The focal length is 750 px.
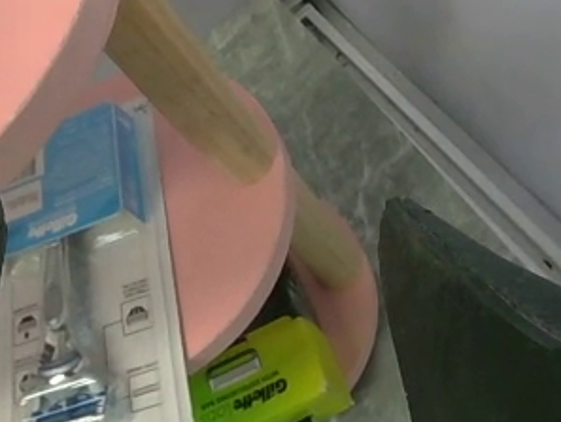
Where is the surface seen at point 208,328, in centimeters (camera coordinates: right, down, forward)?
(-3.2, 5.1, 33.6)

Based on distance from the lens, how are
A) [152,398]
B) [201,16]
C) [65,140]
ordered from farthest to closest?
[201,16] → [65,140] → [152,398]

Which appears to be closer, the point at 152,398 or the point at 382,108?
the point at 152,398

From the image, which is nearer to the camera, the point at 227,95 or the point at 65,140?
the point at 227,95

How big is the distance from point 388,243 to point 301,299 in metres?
0.320

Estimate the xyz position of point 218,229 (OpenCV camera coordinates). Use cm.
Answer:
(-3.0, 0.9, 35.5)

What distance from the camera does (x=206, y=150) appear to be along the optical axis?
0.331 meters

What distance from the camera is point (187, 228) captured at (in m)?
0.360

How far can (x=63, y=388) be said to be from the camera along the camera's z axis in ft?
1.096

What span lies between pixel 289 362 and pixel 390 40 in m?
0.275

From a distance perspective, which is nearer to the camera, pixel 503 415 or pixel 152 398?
pixel 503 415

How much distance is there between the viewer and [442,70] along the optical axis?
20.50 inches

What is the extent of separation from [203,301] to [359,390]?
0.195 m

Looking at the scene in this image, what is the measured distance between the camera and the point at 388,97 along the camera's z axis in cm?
59.5

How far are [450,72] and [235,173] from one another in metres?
0.227

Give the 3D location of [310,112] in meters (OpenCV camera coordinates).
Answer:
(0.024, -0.079, 0.599)

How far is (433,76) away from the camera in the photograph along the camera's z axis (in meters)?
0.554

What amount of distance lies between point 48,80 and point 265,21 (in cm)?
47.9

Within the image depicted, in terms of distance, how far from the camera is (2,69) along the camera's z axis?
0.203m

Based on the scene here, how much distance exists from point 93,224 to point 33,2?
16.1 cm

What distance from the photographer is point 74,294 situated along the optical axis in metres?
0.354

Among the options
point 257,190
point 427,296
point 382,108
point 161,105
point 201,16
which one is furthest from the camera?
point 201,16

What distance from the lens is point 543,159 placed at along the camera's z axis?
47.6cm
